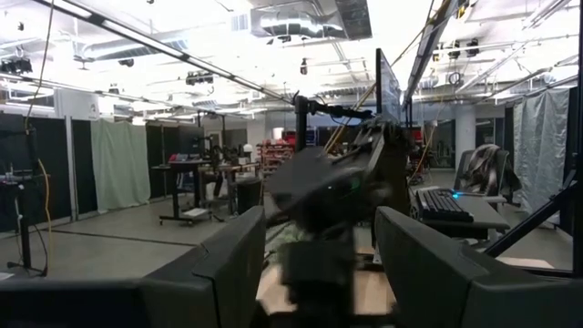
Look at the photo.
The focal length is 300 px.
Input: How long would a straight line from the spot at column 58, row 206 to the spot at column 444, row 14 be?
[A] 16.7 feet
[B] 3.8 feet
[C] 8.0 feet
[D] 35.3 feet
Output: [A] 16.7 feet
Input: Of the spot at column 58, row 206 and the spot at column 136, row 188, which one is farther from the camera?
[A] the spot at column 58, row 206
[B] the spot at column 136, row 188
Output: [B] the spot at column 136, row 188
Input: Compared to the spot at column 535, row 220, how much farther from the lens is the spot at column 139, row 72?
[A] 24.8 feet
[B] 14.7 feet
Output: [B] 14.7 feet
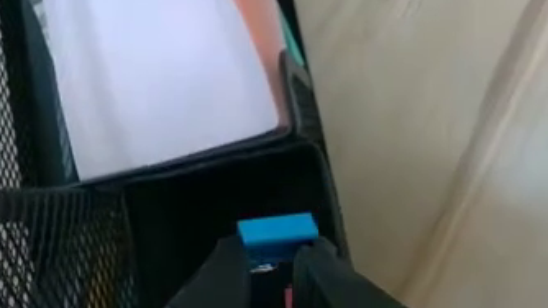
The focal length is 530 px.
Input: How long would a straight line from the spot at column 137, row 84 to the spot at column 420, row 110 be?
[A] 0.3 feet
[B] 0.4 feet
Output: [A] 0.3 feet
